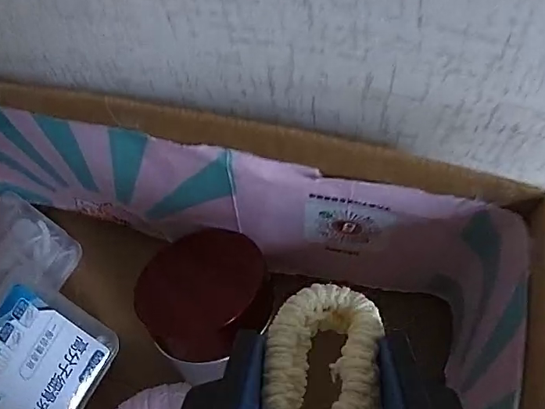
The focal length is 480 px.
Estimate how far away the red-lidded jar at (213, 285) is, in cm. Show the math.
Physical size ≈ 5.3 cm
Edges: (154, 342), (256, 246)
Size in the image = √((256 − 154)² + (342 − 246)²) = 140 px
Depth = focal length × physical size ÷ size in the image = 480 × 5.3 ÷ 140 = 18.2 cm
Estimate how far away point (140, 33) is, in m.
0.130
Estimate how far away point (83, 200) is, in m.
0.208
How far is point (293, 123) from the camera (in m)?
0.157
